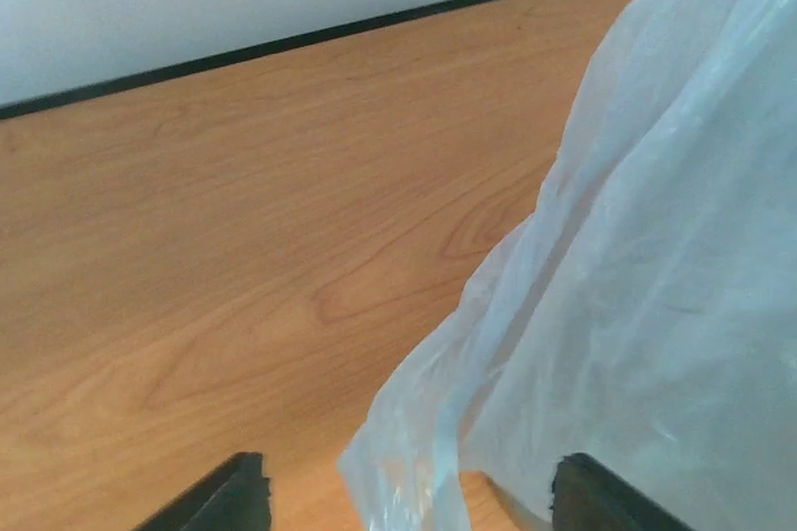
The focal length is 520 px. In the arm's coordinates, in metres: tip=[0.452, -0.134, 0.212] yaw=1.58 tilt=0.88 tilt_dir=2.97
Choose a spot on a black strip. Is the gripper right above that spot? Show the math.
Black strip: pixel (253, 50)
Spot straight below the gripper: (337, 515)
Error right in the picture: about -0.083 m
Error up in the picture: about 0.336 m
Picture right, in the arm's axes = (cos(yaw), sin(yaw)) = (cos(1.58), sin(1.58)) = (-0.009, 1.000)
Picture up, in the arm's axes = (-sin(yaw), cos(yaw)) = (-1.000, -0.009)
Move = error right * picture right + error up * picture up = -0.083 * (-0.009, 1.000) + 0.336 * (-1.000, -0.009) = (-0.335, -0.086) m
New position = tip + move = (0.452, -0.134) + (-0.335, -0.086) = (0.117, -0.220) m
Length of the move = sqrt((-0.335)^2 + (-0.086)^2) = 0.346 m
Lined up (within 0.02 m)? 0.346 >= 0.02, so no
